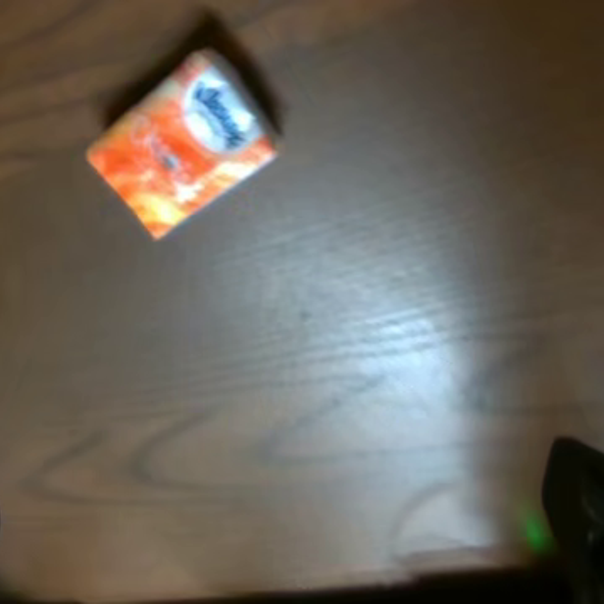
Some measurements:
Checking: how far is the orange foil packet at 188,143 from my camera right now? 236 mm
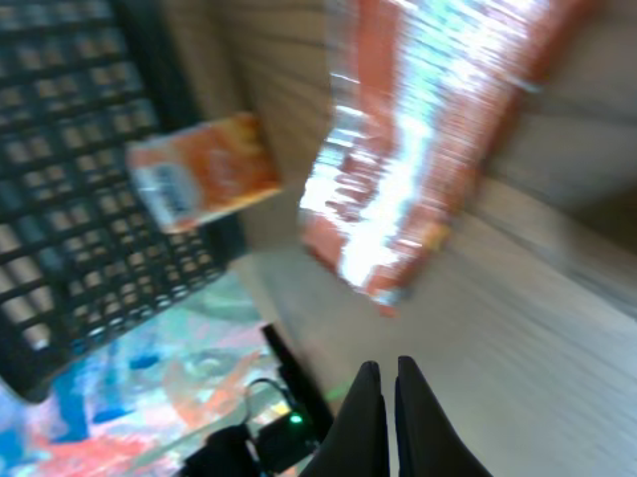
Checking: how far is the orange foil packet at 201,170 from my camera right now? 253 mm
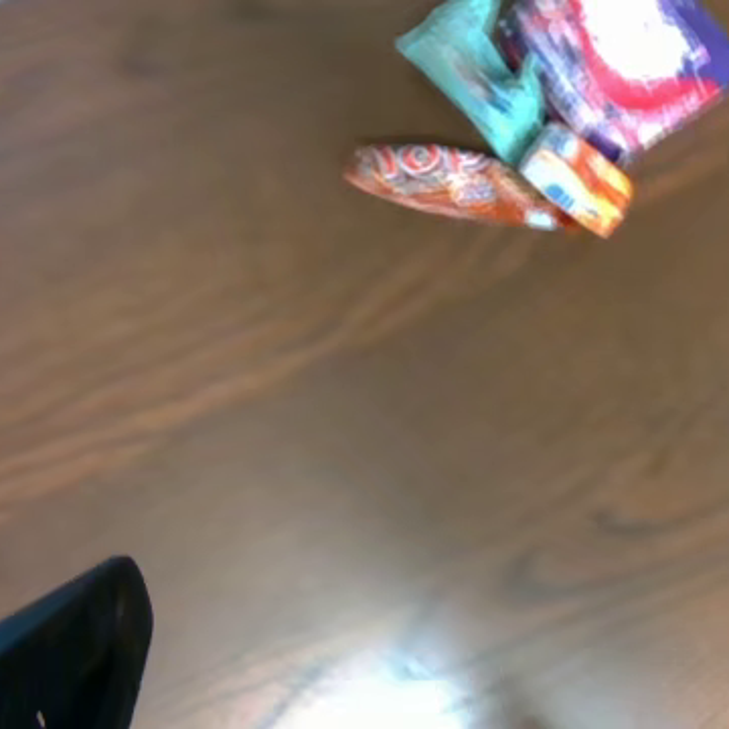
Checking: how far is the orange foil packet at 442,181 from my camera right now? 468 mm
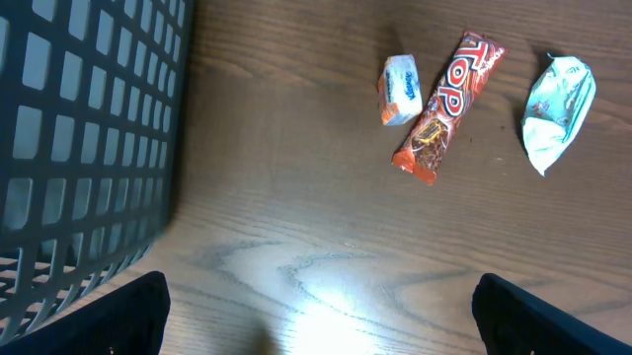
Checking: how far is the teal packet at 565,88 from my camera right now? 315 mm
